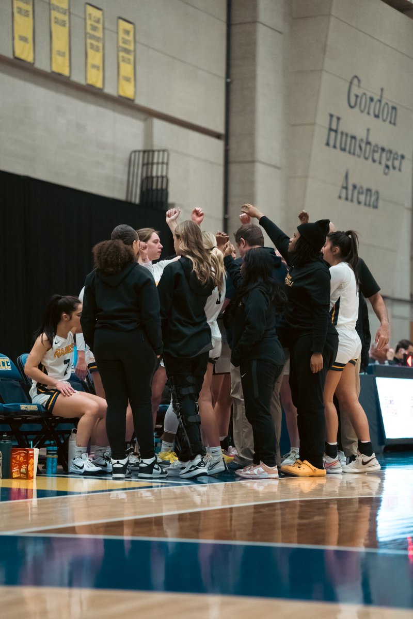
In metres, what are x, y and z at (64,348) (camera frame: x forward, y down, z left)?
(12.35, 0.29, 1.04)

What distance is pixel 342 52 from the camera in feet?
116

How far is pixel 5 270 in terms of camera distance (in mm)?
24531

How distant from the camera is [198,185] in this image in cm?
3222

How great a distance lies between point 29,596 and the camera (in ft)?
15.4

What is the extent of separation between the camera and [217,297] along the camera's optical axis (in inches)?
470

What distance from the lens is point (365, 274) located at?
1327 centimetres

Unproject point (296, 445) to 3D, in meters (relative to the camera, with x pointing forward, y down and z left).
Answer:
(13.04, 1.05, -0.69)

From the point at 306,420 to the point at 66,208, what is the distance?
1548 centimetres

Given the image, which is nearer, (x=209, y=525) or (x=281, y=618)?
(x=281, y=618)

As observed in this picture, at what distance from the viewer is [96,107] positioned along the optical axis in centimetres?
2792

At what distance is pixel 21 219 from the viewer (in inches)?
982

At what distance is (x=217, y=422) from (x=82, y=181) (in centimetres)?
1526

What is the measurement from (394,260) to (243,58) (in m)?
10.3

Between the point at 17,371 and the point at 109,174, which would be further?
the point at 109,174

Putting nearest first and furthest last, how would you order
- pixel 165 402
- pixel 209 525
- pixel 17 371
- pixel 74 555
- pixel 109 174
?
pixel 74 555 < pixel 209 525 < pixel 17 371 < pixel 165 402 < pixel 109 174

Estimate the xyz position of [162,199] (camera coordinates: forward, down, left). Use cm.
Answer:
(3003, -197, 79)

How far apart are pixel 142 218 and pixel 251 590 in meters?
24.4

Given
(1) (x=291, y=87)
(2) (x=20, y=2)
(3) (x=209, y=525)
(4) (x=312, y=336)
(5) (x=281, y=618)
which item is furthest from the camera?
(1) (x=291, y=87)

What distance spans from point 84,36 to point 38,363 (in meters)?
15.2

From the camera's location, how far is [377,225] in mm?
39969

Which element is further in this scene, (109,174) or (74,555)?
(109,174)

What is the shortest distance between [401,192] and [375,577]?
36.8m
